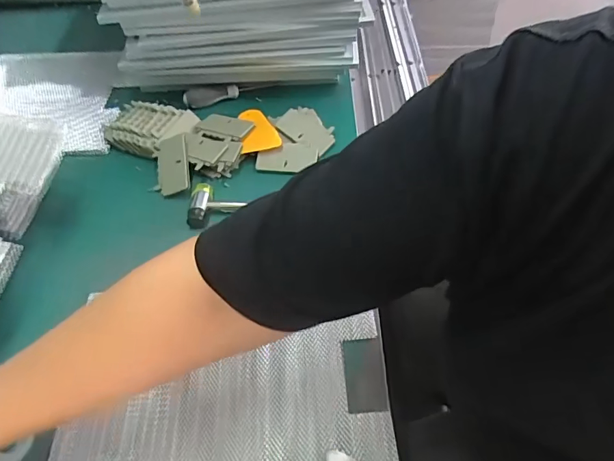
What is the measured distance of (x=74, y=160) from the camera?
663 millimetres

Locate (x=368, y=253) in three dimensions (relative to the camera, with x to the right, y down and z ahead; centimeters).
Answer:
(3.5, 1.3, 25.3)

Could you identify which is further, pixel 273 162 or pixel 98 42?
pixel 98 42

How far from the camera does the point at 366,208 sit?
0.255 metres

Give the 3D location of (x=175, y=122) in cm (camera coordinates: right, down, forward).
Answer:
(-19.6, -16.2, 66.4)

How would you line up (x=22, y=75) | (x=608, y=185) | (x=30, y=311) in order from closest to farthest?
(x=608, y=185)
(x=30, y=311)
(x=22, y=75)

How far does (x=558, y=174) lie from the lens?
202 millimetres

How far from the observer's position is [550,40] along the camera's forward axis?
210 millimetres

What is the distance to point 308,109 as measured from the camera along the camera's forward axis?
2.238 ft

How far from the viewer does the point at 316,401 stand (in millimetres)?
432

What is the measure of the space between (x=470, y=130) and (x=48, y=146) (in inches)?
19.40

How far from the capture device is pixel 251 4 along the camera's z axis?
1.981 ft

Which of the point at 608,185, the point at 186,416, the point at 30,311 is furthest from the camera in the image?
the point at 30,311

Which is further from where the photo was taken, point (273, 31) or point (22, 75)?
point (22, 75)

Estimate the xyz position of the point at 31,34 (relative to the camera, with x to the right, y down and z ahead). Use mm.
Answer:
(-533, -380, 863)

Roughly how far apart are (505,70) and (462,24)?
162.4cm

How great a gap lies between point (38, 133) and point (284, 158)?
0.304 meters

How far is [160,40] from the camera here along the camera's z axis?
0.636 m

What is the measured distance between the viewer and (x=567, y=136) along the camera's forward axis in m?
0.199

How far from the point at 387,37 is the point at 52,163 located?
2.700 ft

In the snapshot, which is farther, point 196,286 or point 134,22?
point 134,22

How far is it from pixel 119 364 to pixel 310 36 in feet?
1.703

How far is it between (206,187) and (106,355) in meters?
0.321
